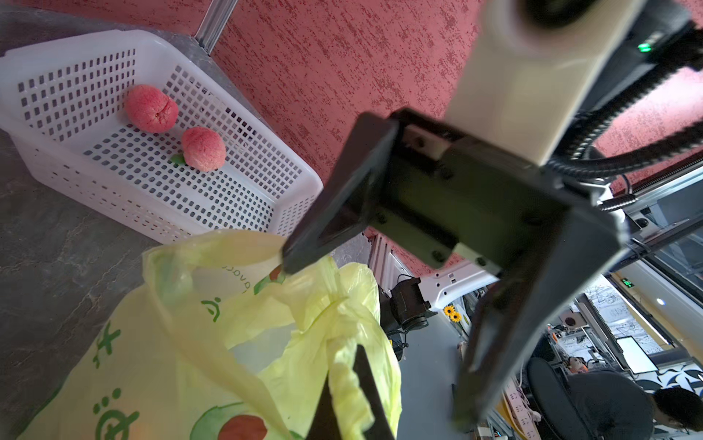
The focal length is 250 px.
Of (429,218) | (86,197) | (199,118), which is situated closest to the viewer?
(429,218)

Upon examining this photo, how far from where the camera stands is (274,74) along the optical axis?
0.69m

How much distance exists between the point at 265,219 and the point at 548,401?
146.0cm

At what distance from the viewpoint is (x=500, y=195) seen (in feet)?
0.36

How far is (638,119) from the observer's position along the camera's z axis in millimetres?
572

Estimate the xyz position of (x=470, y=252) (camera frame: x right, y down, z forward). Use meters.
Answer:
(0.065, 0.017, 0.137)

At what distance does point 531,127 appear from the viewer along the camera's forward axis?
103 mm

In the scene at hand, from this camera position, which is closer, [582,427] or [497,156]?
[497,156]

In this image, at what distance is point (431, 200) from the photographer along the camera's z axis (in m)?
0.13

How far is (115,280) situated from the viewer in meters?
0.27

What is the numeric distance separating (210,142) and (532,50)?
1.383 ft

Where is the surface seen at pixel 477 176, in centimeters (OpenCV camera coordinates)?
(5.6, -1.8, 11.0)

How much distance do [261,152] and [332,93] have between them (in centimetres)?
31.7

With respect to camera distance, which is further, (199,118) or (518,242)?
(199,118)

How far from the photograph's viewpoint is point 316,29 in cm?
62.1

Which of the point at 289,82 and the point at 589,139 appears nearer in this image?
the point at 589,139

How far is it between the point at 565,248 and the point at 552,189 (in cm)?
2.6

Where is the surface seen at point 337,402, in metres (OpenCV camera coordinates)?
(-0.004, 0.046, 0.067)

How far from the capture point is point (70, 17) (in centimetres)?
38.8

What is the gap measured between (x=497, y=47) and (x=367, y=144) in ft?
0.19

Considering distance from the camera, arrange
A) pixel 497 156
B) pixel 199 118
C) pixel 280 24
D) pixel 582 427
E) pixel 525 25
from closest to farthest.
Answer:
pixel 525 25 < pixel 497 156 < pixel 199 118 < pixel 280 24 < pixel 582 427

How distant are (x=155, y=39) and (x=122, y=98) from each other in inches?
3.62

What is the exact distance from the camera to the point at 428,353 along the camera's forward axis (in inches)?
27.36
